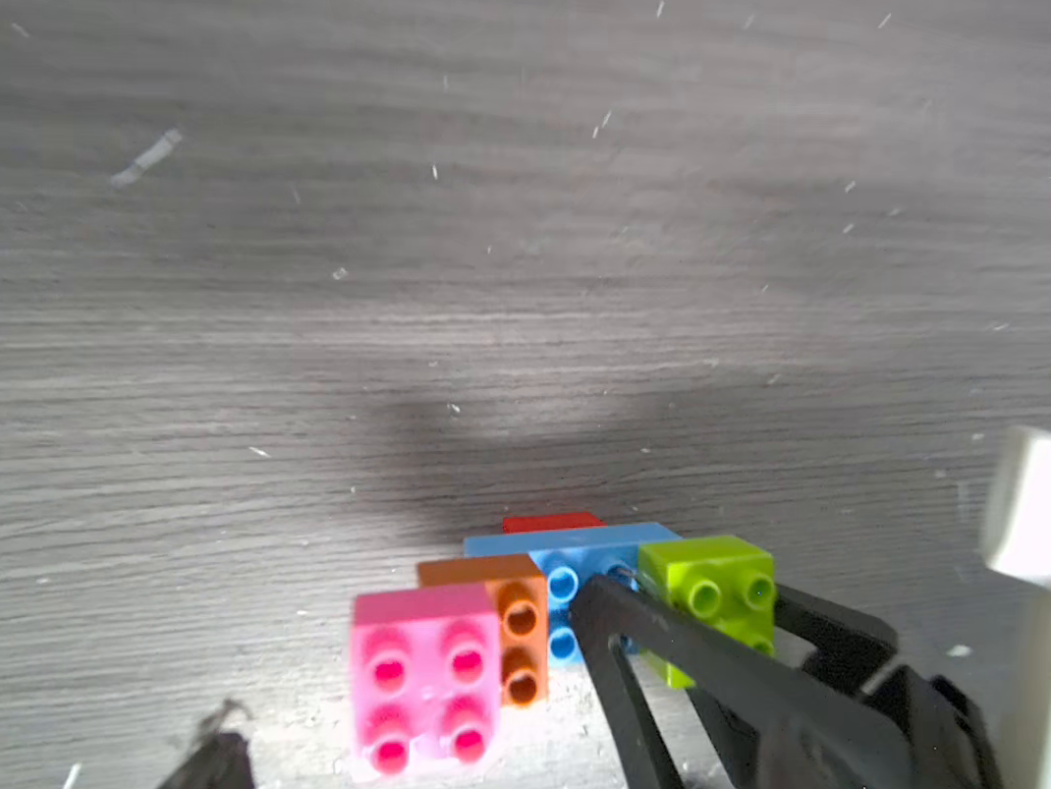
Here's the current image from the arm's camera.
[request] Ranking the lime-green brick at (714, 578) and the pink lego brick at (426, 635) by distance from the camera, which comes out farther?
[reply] lime-green brick
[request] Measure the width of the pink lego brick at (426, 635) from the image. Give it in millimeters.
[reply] 31
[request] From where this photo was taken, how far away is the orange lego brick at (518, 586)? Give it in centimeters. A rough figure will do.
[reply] 16
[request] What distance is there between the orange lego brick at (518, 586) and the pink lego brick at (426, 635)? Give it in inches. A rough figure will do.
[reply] 1
